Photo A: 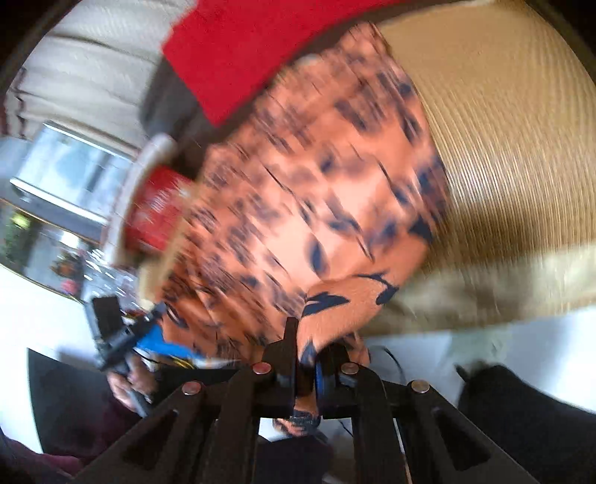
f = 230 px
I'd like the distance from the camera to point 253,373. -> 2.7 inches
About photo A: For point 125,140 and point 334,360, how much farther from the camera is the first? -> 39.4 inches
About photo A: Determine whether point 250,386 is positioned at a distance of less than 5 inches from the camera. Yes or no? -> Yes
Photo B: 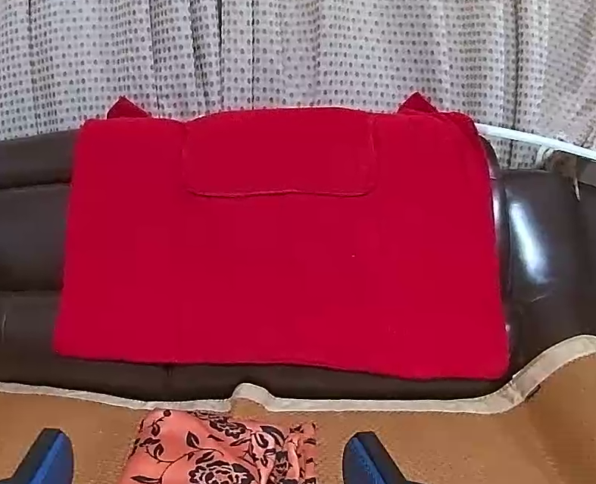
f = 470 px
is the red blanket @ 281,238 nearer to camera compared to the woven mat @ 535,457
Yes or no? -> No
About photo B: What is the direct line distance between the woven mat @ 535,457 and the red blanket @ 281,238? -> 24.2 inches
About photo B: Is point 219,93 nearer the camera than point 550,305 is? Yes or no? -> No
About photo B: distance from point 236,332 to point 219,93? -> 24.8 inches
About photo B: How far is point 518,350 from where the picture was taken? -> 35.1 inches
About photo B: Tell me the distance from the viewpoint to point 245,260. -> 34.9 inches
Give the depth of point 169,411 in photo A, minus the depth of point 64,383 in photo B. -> -29.7 inches
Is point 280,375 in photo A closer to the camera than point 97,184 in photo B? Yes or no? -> Yes
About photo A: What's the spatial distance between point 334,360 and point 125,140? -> 72.1 inches
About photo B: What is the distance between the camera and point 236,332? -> 33.4 inches
